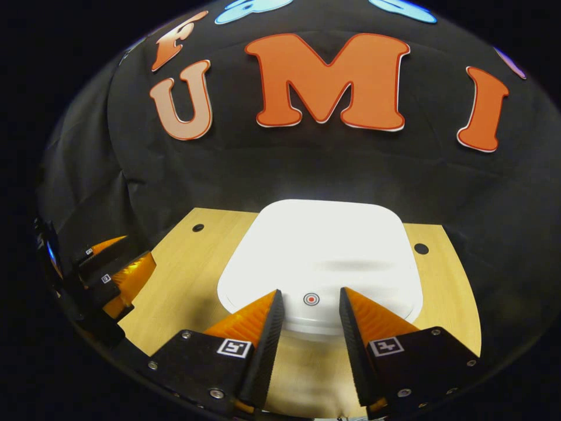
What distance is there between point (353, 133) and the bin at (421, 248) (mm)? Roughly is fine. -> 456 mm
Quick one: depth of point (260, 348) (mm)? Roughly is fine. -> 71 mm
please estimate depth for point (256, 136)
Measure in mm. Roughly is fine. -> 457 mm
